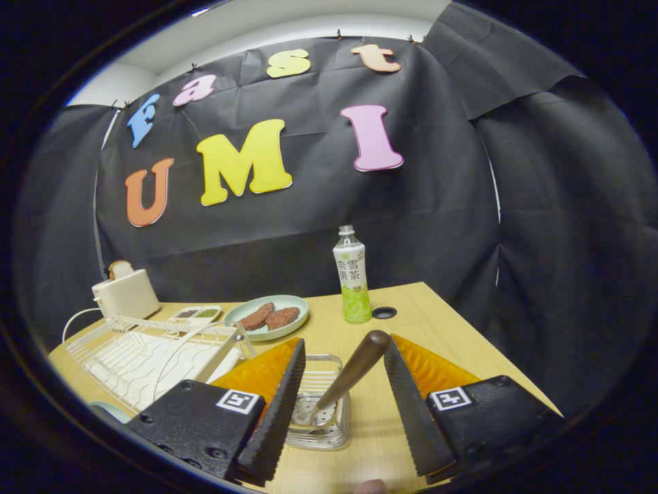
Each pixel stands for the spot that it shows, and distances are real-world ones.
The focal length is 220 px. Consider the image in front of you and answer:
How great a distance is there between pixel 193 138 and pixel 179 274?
64.1 cm

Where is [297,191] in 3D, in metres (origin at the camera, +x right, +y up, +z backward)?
(-0.108, 0.210, -0.710)

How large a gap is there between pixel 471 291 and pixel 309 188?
742mm

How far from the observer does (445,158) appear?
2.128ft

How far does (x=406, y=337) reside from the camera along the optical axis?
1.109 feet

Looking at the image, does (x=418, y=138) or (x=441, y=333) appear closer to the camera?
(x=441, y=333)

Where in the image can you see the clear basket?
[323, 403]

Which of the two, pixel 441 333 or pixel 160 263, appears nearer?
pixel 441 333

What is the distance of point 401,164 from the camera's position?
67.6 cm

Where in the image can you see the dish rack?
[153,353]

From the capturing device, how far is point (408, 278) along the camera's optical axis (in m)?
0.728

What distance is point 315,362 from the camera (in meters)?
0.303

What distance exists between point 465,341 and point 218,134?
103.7 centimetres

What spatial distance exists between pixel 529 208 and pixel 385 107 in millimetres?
642

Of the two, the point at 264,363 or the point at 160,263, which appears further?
the point at 160,263

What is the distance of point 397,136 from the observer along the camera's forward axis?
65.8 cm

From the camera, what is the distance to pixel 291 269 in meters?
0.738

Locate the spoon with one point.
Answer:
(348, 373)

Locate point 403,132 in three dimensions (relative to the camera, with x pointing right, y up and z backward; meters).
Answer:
(0.256, 0.470, -0.655)

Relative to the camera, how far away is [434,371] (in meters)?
0.083
